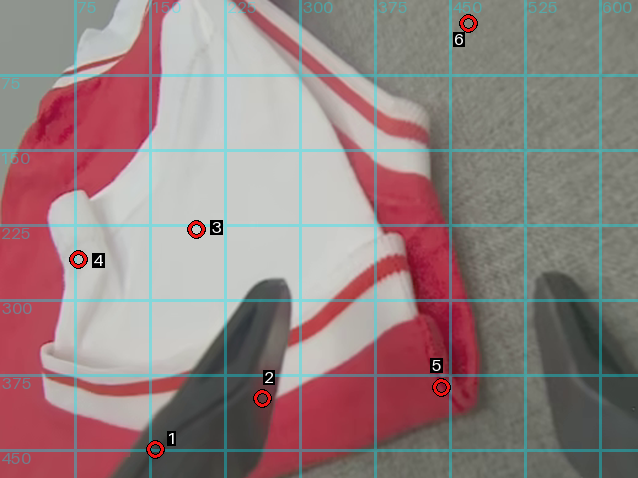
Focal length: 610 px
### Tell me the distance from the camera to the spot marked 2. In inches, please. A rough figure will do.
3 inches

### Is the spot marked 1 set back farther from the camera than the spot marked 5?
no

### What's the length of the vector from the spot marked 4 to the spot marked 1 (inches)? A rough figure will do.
6 inches

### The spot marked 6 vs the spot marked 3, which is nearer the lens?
the spot marked 6

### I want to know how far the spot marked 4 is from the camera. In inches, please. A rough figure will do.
8 inches

